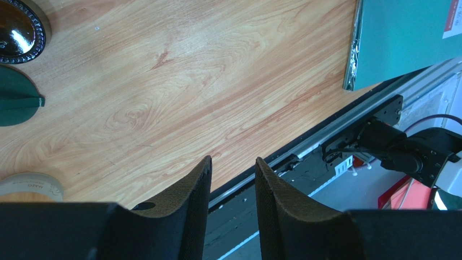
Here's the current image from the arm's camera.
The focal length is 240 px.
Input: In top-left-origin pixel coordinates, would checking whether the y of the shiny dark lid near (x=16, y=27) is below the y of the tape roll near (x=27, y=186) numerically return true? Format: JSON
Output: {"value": "yes"}
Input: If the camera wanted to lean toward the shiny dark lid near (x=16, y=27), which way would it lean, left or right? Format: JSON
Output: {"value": "left"}
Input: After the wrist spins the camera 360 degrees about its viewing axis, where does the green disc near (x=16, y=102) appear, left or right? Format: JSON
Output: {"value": "left"}
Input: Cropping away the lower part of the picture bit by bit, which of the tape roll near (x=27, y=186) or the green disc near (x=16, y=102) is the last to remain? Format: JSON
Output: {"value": "the green disc"}
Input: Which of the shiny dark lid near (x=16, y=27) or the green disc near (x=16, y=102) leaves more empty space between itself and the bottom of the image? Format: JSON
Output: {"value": "the shiny dark lid"}
